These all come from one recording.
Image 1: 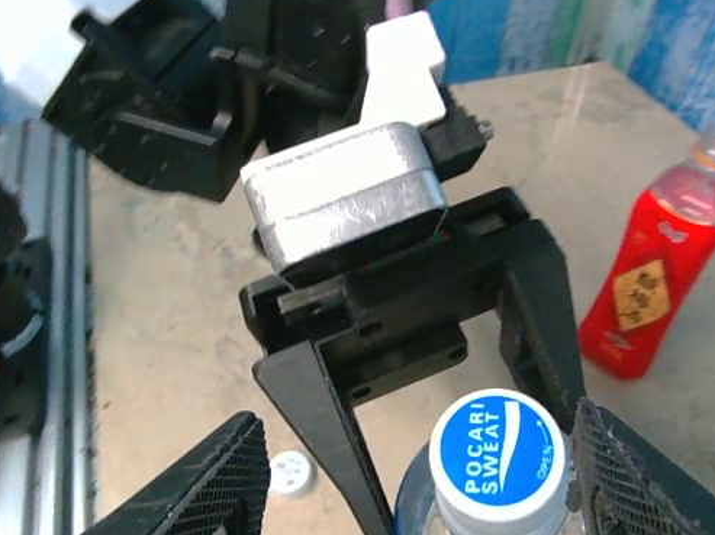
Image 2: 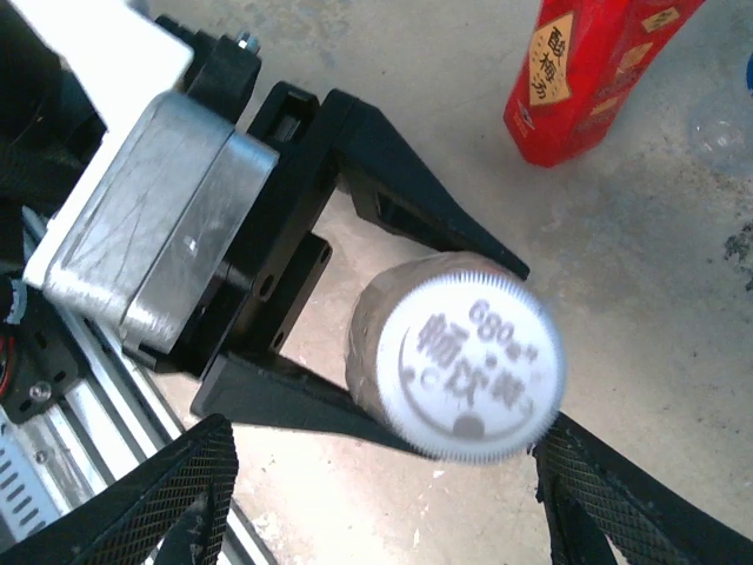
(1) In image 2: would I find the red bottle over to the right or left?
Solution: Right.
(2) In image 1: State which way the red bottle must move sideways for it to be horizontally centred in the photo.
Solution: Left.
